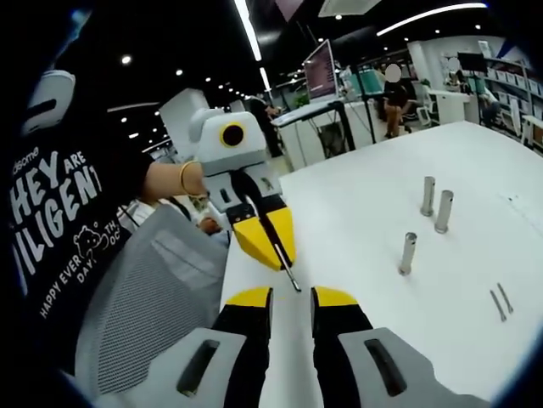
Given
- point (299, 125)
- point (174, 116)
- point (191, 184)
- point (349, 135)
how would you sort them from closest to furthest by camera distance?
point (191, 184), point (349, 135), point (299, 125), point (174, 116)

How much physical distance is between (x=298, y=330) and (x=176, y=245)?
0.24m

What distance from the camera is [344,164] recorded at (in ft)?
1.64

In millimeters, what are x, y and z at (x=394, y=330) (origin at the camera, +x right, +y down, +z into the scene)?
(118, 130, 129)

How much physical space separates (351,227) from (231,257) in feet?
0.76

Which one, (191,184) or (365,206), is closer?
(191,184)

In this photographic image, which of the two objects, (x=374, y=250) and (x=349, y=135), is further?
(x=349, y=135)

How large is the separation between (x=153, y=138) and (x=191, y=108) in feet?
6.25

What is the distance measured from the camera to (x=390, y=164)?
0.41 m

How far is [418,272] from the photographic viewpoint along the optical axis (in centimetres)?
16.9

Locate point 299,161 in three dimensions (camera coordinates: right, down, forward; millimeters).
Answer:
(191, -545, 2083)

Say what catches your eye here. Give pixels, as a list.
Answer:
- cotter pin [287, 269]

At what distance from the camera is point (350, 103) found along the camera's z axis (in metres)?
1.74

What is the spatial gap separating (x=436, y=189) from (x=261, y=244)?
35.9 cm

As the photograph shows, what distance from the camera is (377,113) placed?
71.90 inches

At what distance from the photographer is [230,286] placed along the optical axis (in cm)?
27.0

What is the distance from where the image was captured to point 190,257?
0.926ft

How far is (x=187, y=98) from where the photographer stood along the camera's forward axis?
3119 millimetres
